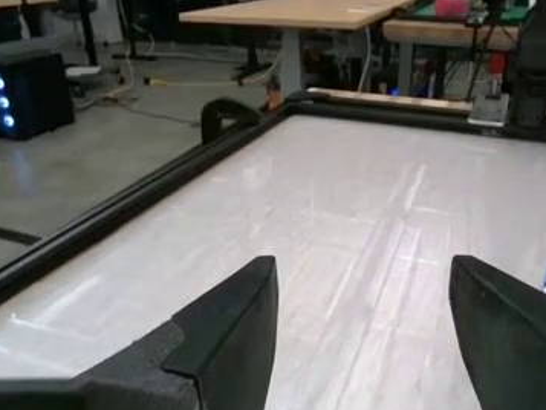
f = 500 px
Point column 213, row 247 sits 45.3 centimetres from the camera.
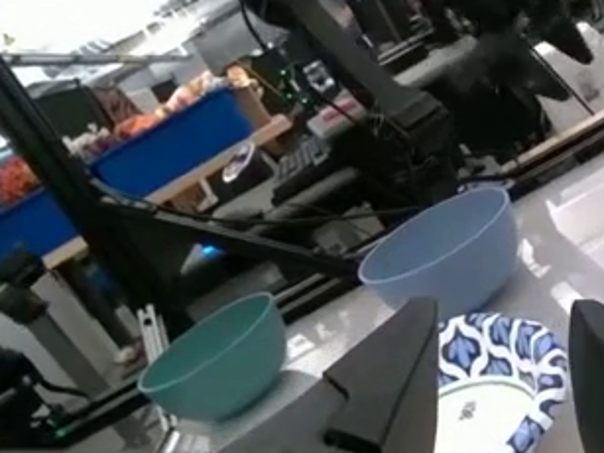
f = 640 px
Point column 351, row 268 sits 82.7 centimetres from the camera.
